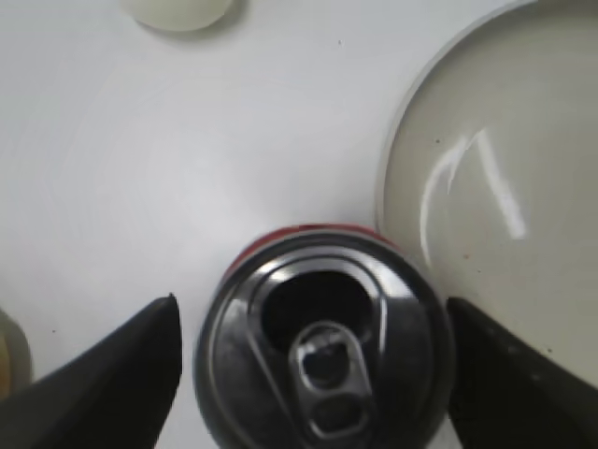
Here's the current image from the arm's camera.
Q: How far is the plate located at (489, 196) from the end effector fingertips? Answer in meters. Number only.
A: 0.144
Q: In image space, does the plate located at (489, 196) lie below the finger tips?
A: no
